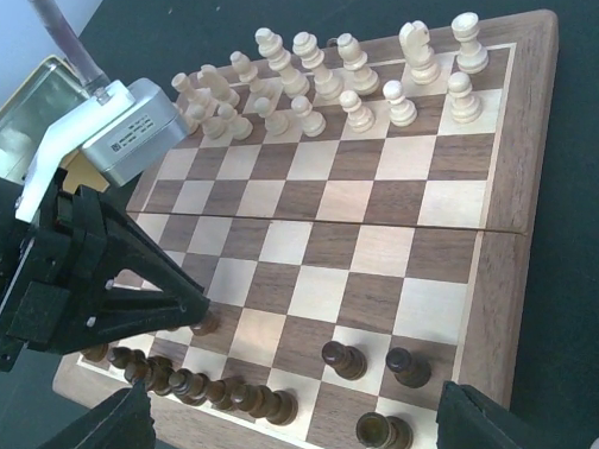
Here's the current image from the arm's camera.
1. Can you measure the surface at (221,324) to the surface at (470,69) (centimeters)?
20.7 centimeters
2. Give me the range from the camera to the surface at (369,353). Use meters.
0.225 meters
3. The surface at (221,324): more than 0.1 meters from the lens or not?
yes
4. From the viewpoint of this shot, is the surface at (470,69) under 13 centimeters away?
no
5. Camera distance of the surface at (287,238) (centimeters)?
28.1 centimeters
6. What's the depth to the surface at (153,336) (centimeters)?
29.4 centimeters
